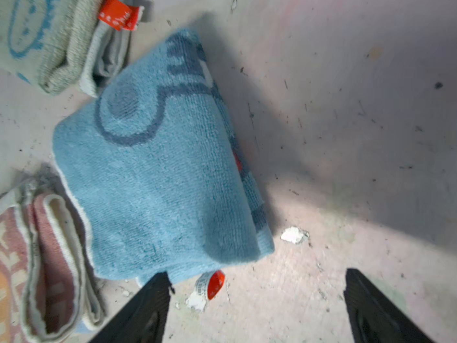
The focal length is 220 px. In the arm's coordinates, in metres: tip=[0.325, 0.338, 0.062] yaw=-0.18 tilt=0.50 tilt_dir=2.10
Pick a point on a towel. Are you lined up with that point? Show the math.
Towel: at (158, 181)
Where the gripper would land: (273, 241)
Error right in the picture: about -0.067 m
Error up in the picture: about 0.032 m
Picture right, in the arm's axes = (cos(yaw), sin(yaw)) = (cos(-0.18), sin(-0.18)) = (0.984, -0.179)
Picture up, in the arm's axes = (-sin(yaw), cos(yaw)) = (0.179, 0.984)
Move = error right * picture right + error up * picture up = -0.067 * (0.984, -0.179) + 0.032 * (0.179, 0.984) = (-0.060, 0.043) m
Target = tip + move = (0.325, 0.338) + (-0.060, 0.043) = (0.265, 0.381) m
Distance to move = sqrt((-0.060)^2 + 0.043^2) = 0.074 m
Lined up (within 0.02 m)? 0.074 >= 0.02, so no
